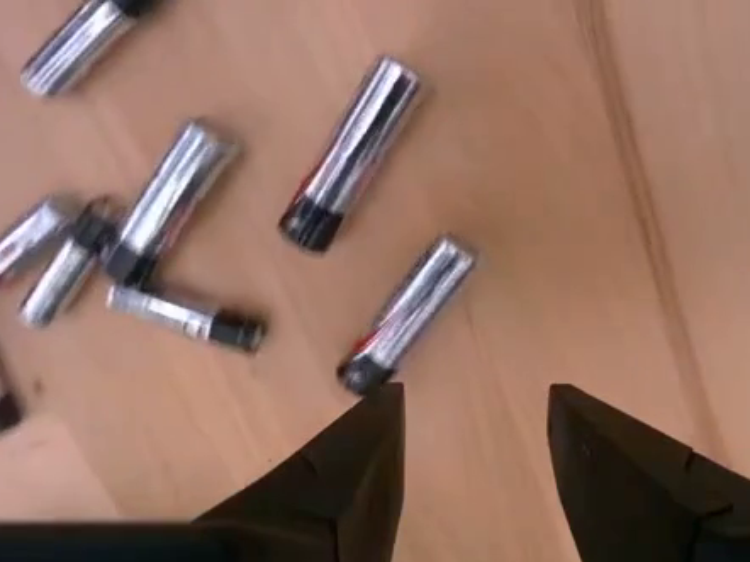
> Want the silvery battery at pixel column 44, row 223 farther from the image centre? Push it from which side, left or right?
Right.
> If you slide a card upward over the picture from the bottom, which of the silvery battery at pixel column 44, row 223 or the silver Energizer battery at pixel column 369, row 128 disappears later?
The silver Energizer battery.
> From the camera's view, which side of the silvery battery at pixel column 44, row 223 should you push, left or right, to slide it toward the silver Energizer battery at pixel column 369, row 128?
Left.
